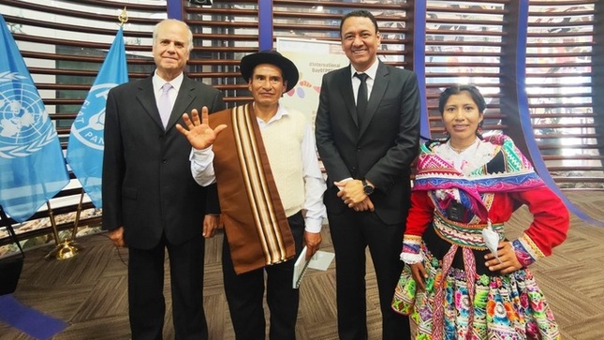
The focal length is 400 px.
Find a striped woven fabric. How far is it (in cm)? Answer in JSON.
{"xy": [249, 194], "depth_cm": 191.6}
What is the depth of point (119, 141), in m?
2.051
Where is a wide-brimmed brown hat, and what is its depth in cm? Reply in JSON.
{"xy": [272, 60], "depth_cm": 196.4}
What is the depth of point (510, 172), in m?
1.727
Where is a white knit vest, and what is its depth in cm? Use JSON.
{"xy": [287, 158], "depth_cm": 201.0}
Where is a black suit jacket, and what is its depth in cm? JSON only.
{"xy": [153, 166], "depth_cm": 202.2}
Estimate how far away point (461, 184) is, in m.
1.768
